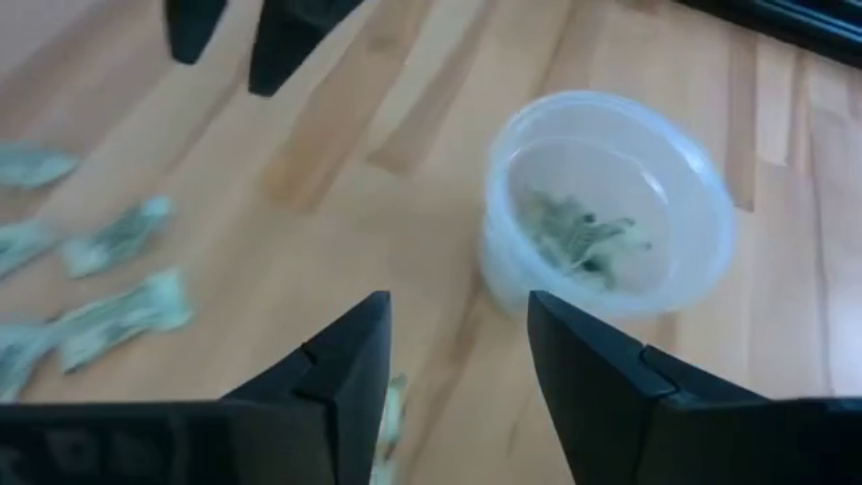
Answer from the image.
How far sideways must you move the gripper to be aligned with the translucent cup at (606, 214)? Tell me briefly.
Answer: Maybe 89 millimeters to the right.
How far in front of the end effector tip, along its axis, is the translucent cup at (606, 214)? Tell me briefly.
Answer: Estimated 138 millimeters.
